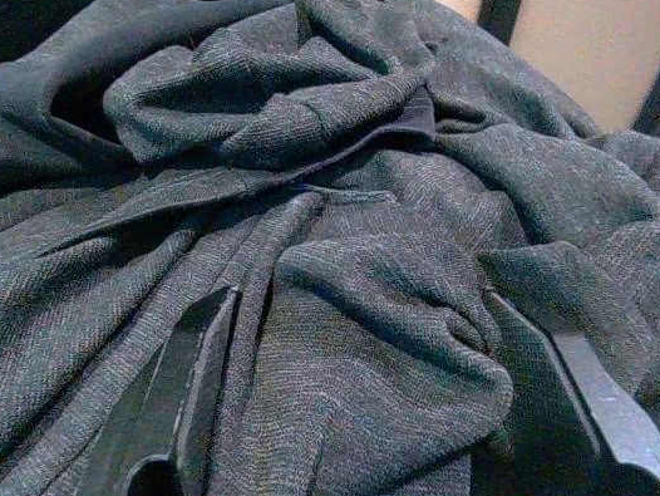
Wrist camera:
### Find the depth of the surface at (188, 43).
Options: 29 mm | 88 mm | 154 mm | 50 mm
154 mm

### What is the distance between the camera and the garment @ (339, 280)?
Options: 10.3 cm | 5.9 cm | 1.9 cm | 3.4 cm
10.3 cm

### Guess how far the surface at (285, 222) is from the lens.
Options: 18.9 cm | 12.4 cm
12.4 cm

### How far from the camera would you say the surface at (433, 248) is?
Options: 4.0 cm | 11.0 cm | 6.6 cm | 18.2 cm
11.0 cm

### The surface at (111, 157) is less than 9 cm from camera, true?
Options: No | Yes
No

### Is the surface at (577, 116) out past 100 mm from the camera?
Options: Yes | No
Yes

